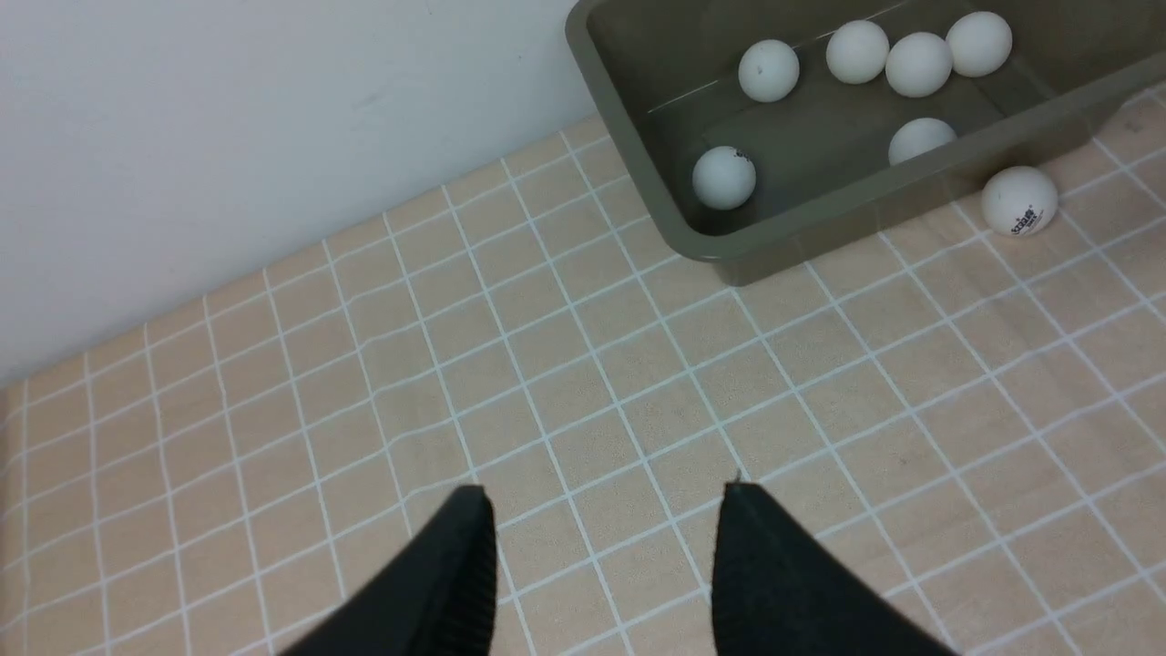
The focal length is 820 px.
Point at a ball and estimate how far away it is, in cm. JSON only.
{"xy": [1017, 199], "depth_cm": 46.1}
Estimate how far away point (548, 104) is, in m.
0.595
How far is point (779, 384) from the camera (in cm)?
47.8
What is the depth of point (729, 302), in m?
0.510
